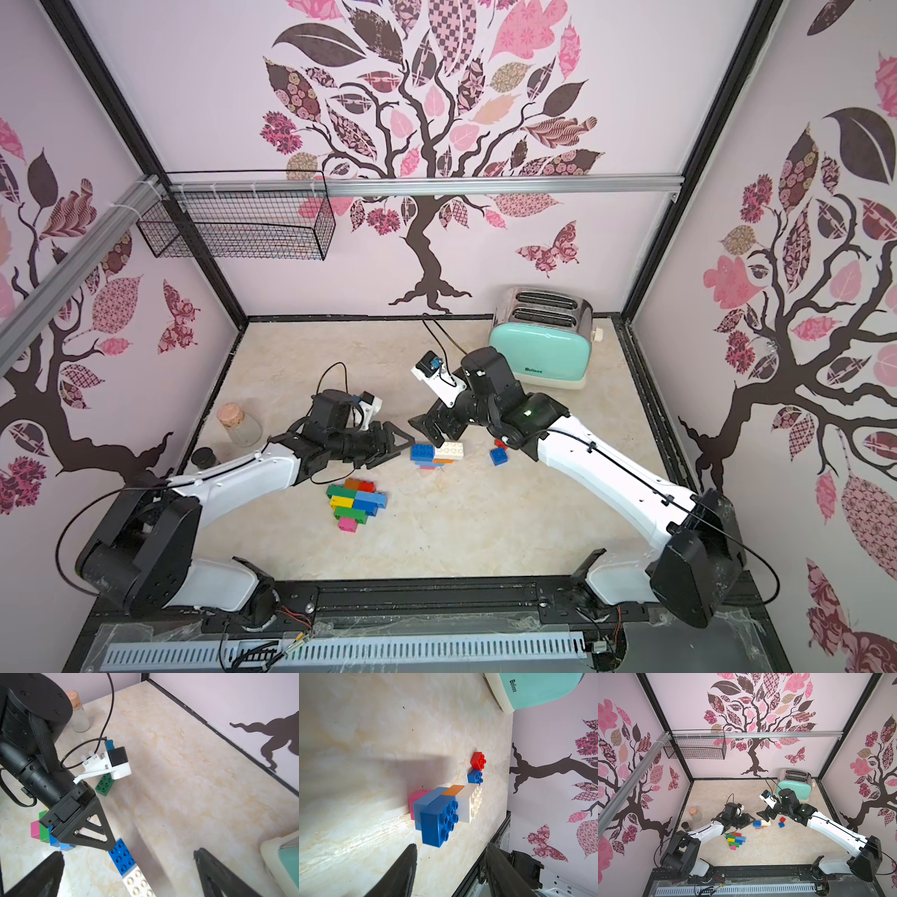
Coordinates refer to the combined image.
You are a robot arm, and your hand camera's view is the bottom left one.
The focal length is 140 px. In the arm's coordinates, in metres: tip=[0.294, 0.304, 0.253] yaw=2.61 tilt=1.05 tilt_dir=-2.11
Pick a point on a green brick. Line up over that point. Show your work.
Green brick: at (105, 784)
Going straight down, the gripper lands at: (129, 870)
Gap right in the image ~ -0.068 m
Gap up in the image ~ 0.192 m
Image right, in the arm's axes = (cos(yaw), sin(yaw)) = (cos(2.61), sin(2.61)) = (-0.862, 0.507)
Image up, in the arm's axes = (-sin(yaw), cos(yaw)) = (-0.507, -0.862)
Move = gap right * image right + gap up * image up = -0.068 * (-0.862, 0.507) + 0.192 * (-0.507, -0.862) = (-0.039, -0.200) m
Target = tip + move = (0.294, 0.304) + (-0.039, -0.200) = (0.255, 0.104) m
Length of the move = sqrt((-0.039)**2 + (-0.200)**2) = 0.204 m
Already lined up (within 0.02 m)? 0.204 >= 0.02, so no
